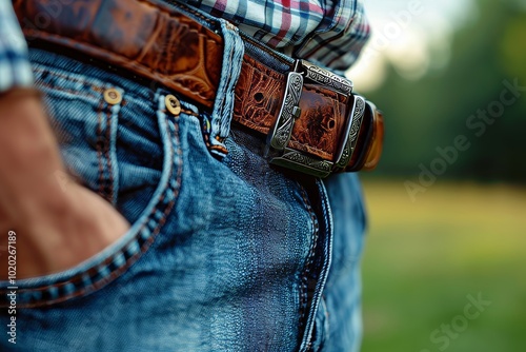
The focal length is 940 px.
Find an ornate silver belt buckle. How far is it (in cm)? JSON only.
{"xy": [295, 113], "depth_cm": 43.6}
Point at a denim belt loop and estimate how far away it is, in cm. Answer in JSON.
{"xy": [226, 86], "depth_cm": 41.0}
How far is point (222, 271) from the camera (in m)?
0.401
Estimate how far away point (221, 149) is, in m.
0.406
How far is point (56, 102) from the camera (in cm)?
37.7
